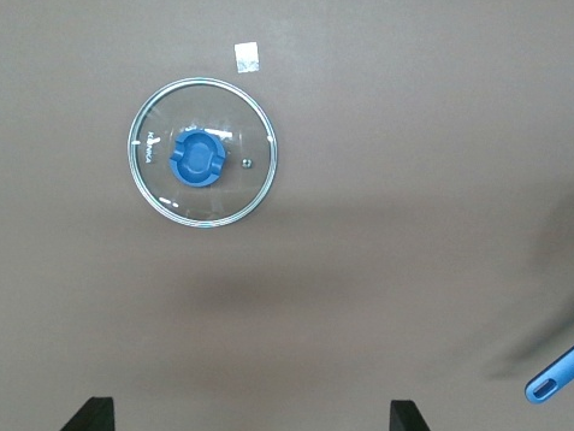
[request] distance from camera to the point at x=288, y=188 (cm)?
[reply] about 56 cm
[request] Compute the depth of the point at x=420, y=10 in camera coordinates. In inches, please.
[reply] about 21 in
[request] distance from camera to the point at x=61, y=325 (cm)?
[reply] about 59 cm
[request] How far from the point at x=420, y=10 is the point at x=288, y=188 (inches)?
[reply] about 10 in
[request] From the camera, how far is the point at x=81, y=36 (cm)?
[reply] about 52 cm
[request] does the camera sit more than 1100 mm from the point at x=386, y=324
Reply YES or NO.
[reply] NO
